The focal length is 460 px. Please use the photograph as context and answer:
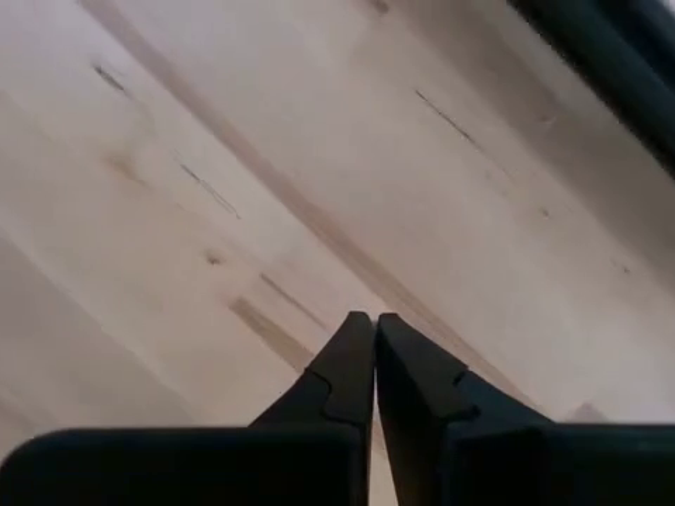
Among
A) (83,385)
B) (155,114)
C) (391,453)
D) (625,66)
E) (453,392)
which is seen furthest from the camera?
(83,385)

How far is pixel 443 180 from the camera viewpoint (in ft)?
0.501

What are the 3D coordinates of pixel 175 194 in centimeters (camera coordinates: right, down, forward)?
(-5.9, -2.1, 16.5)

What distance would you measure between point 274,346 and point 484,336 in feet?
0.252

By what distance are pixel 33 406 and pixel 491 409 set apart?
8.04 inches

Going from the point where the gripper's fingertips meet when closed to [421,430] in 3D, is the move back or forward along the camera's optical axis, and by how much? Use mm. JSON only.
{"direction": "back", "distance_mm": 42}

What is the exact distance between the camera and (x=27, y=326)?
0.604 feet

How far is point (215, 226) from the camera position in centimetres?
16.6

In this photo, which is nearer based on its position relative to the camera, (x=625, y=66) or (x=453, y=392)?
(x=453, y=392)

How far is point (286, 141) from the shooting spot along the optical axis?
0.514 feet

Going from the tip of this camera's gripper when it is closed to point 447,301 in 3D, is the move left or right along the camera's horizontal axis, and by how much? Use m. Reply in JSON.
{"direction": "right", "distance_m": 0.029}

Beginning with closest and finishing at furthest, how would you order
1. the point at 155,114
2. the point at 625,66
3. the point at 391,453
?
the point at 391,453
the point at 625,66
the point at 155,114

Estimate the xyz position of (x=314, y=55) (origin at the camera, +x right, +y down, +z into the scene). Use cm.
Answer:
(-0.8, -6.5, 15.0)

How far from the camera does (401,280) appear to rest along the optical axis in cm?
16.2

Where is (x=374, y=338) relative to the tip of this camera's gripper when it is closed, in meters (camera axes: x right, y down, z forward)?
(-0.003, -0.002, -0.019)

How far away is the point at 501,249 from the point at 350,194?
0.055m

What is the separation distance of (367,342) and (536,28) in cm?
11.6

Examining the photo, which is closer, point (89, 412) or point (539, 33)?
point (539, 33)

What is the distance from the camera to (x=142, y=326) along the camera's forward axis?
17.8cm

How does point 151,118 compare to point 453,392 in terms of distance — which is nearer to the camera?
point 453,392

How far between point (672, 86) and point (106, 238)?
19.3 centimetres

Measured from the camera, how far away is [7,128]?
16.7 centimetres

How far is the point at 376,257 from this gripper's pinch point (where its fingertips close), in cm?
5.5

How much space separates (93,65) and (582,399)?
211mm

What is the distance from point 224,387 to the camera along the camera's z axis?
0.179m

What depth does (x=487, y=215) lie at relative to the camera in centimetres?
15.4

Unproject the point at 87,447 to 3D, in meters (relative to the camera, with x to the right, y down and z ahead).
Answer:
(-0.019, 0.015, 0.034)
